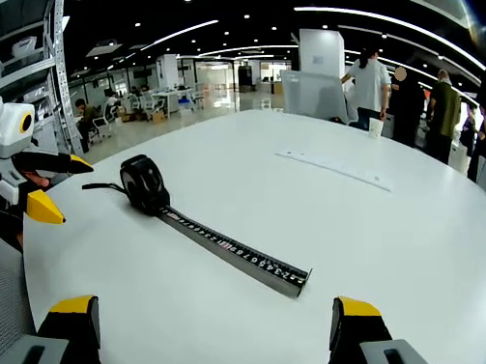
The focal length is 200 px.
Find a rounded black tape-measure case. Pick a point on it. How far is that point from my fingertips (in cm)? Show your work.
Where the fingertips would meet: pixel (222, 292), depth ≈ 12.5 cm
Rounded black tape-measure case: pixel (141, 177), depth ≈ 28.1 cm
Ahead = object depth − fingertip depth = 28.1 − 12.5 = 15.6 cm
Right of the fingertips ≈ -11.1 cm
Down from the fingertips ≈ -9.3 cm
Straight-line distance = √(ahead² + right² + down²) = √(15.6² + (-11.1)² + (-9.3)²) = 21.3 cm
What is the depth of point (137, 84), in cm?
513.7
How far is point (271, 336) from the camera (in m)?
0.145
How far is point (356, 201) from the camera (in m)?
0.299
